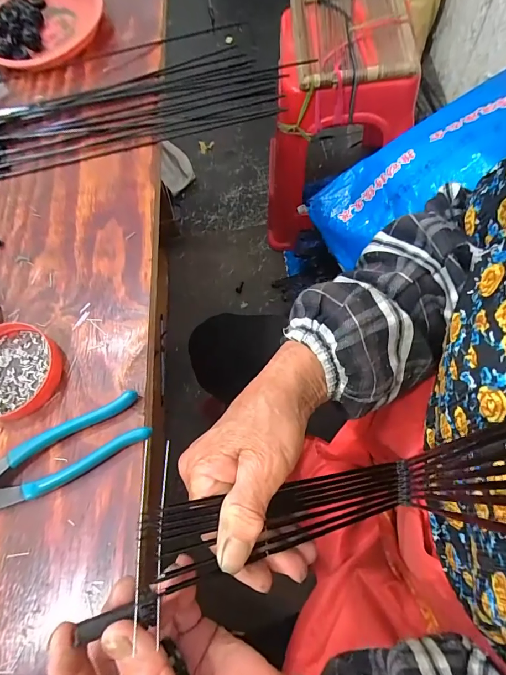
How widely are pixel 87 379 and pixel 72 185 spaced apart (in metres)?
0.213

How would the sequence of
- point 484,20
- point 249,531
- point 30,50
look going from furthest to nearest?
1. point 484,20
2. point 30,50
3. point 249,531

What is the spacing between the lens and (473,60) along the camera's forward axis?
125.6 centimetres

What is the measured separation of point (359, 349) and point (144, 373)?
0.571 feet

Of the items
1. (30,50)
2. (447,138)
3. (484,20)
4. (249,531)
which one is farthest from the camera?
(484,20)

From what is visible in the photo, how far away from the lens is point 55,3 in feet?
1.641

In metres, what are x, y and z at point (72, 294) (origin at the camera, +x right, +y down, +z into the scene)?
(-0.164, -0.039, 0.344)

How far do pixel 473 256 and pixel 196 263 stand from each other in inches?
41.29

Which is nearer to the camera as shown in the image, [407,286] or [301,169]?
[407,286]

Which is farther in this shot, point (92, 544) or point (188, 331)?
point (188, 331)

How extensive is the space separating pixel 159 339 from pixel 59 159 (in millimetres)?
793

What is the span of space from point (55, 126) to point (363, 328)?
0.406 metres

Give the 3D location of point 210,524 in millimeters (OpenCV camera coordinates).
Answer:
(-24, 107, 211)

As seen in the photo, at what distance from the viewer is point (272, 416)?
22.0 centimetres

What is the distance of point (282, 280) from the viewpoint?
1.196 meters

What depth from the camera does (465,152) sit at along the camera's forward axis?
27.76 inches

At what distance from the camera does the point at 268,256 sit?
48.91 inches

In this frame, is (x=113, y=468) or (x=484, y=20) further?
(x=484, y=20)

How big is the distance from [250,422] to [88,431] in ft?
0.495

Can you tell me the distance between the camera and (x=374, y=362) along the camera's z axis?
254 mm

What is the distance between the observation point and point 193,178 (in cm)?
136.8

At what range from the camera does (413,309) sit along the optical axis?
0.924 ft

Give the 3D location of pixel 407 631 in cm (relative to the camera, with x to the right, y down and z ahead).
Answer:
(15.8, 30.0, 36.9)
